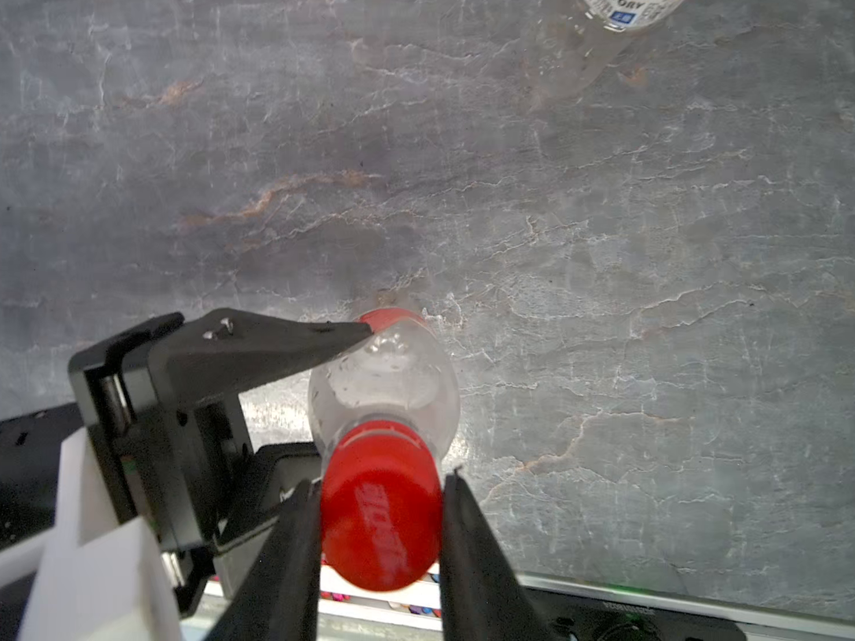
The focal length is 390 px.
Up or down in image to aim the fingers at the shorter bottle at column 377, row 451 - up
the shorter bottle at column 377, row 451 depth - 3 inches
